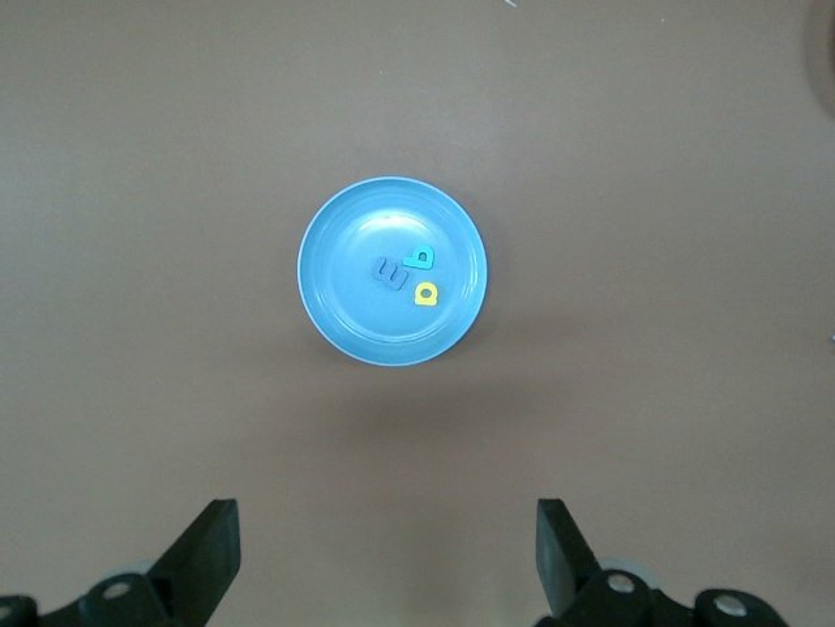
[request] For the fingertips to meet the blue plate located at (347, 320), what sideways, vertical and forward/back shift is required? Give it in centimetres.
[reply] 7.0 centimeters left, then 2.7 centimeters up, then 38.8 centimeters forward
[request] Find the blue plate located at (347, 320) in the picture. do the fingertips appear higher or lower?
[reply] lower
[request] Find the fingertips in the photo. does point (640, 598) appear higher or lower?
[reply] lower
